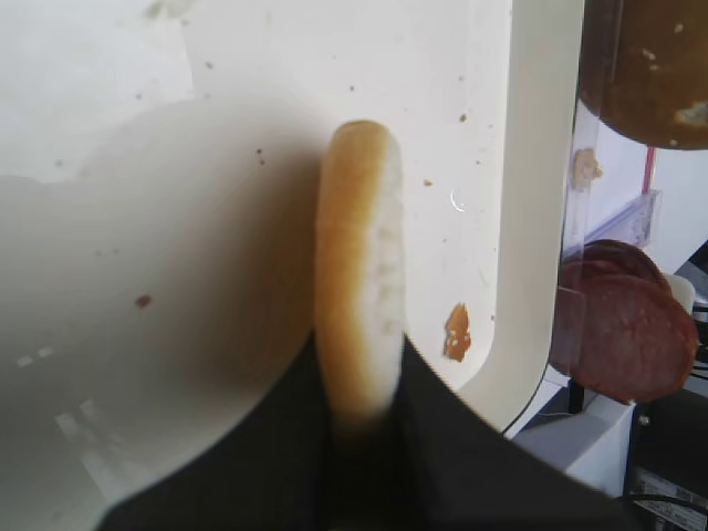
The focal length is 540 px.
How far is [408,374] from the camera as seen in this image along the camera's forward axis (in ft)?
0.305

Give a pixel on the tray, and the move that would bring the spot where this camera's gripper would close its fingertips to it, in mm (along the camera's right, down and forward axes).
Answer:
(222, 90), offset (-32, -63, 6)

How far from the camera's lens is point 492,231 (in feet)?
0.773

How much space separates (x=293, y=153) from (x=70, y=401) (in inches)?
3.11

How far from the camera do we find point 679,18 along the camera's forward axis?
0.620 ft

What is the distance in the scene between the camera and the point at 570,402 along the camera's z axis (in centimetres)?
38.8

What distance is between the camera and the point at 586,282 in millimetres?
251

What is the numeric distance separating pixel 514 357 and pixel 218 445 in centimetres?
20.7

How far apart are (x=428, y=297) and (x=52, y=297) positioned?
0.443 feet

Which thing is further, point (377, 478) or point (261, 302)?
point (261, 302)

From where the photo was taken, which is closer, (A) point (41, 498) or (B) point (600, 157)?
(A) point (41, 498)

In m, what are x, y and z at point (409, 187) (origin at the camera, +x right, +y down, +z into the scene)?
(0.019, -0.018, 0.186)

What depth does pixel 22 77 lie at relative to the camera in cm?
9.9

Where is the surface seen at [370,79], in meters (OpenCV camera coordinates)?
(0.004, -0.048, 0.161)

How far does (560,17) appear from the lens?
200 millimetres

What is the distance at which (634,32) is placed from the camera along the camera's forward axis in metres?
0.200

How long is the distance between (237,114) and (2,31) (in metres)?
0.050

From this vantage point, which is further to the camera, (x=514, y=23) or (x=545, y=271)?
(x=545, y=271)
